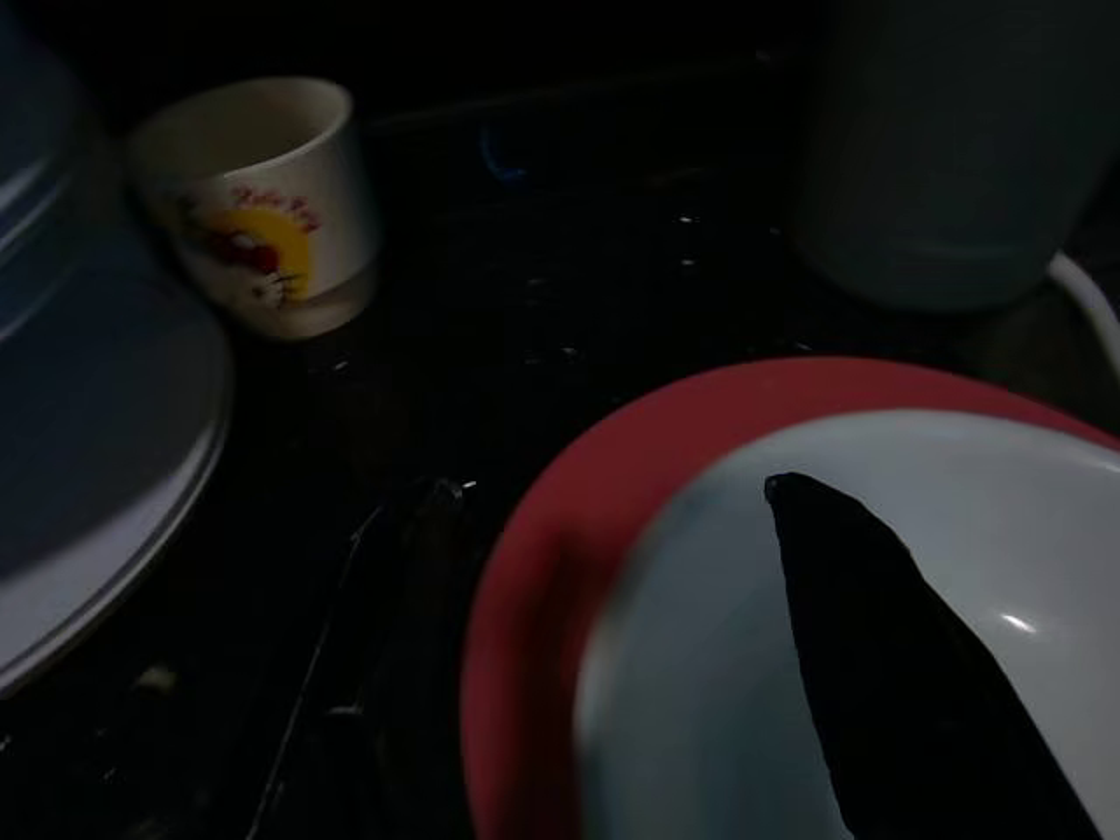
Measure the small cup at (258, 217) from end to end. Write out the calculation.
Actual size ≈ 10.2 cm
Edge pixels: (231, 85), (284, 338)
Apparent size = sqrt((284 - 231)^2 + (338 - 85)^2) = 258 px
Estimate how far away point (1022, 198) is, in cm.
25.0
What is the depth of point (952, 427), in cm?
17.4
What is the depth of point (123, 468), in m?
0.235
